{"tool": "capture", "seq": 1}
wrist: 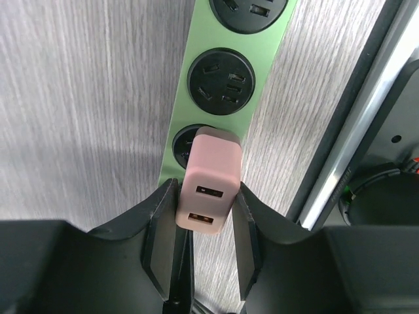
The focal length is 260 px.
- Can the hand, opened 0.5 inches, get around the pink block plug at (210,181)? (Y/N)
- N.
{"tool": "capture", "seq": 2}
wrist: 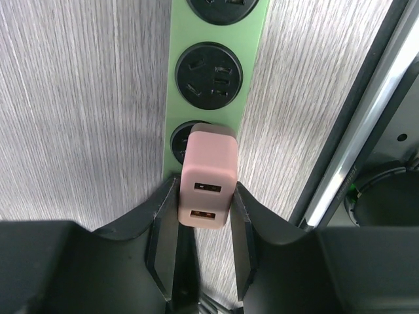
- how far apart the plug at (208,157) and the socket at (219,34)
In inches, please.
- 2.4 inches.
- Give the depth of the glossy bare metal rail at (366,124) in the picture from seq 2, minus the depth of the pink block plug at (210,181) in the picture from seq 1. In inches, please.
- 2.4 inches.
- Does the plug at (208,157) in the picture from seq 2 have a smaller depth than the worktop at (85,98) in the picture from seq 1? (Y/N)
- Y.
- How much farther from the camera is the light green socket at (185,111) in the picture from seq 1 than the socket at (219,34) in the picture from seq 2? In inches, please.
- 0.9 inches.
